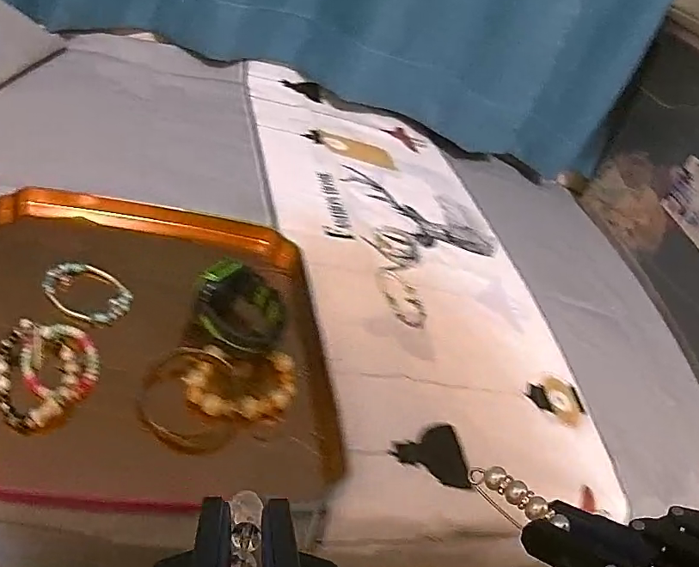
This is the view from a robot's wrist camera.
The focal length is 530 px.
What's the distance between pixel (203,212) and pixel (16,382) in mm? Digits only.
=> 238
which one is more distant pixel (16,382) or pixel (337,139)
=> pixel (337,139)
Pixel (136,517) vs pixel (459,86): is the first one nearer the camera? Yes or no?
=> Yes.
Relative to the camera, is pixel (70,292) nearer than pixel (203,212)? Yes or no?
=> Yes.
Give me the depth of pixel (486,303). [mm] Digits only.
=> 547
Estimate the distance that separates pixel (486,303) and pixel (70,292). [mm] Digits only.
=> 399
